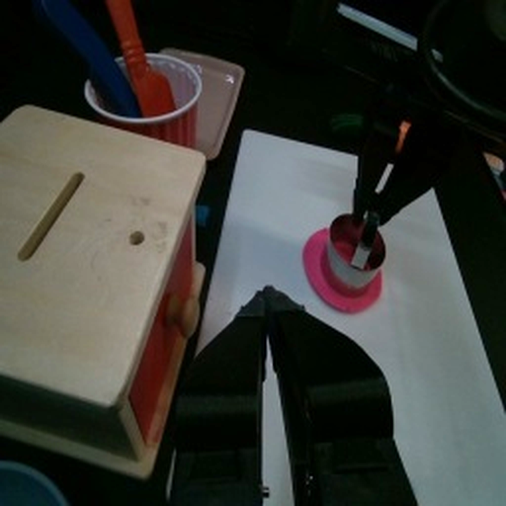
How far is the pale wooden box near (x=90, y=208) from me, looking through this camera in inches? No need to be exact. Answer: 7 inches
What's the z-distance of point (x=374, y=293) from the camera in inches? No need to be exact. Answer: 12 inches
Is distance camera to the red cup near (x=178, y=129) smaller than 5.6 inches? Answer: no
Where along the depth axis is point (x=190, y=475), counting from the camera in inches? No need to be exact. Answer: 3 inches
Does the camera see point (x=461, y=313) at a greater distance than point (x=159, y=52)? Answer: no
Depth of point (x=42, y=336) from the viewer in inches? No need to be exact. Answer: 6 inches
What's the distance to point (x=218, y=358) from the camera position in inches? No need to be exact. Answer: 3 inches
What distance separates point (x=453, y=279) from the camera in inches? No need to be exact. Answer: 13 inches
